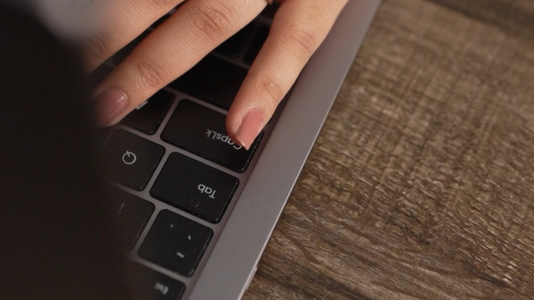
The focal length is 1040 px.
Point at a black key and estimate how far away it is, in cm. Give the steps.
Location: (206, 136)
Edges: (171, 115), (248, 162)
Apparent size = sqrt((248 - 171)^2 + (162 - 115)^2) = 90 px
Physical size ≈ 2.7 cm
Depth = focal length * physical size / apparent size = 1040 * 2.7 / 90 = 31.2 cm
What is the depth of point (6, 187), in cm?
21.1
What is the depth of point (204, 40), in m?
0.325
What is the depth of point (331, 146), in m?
0.330
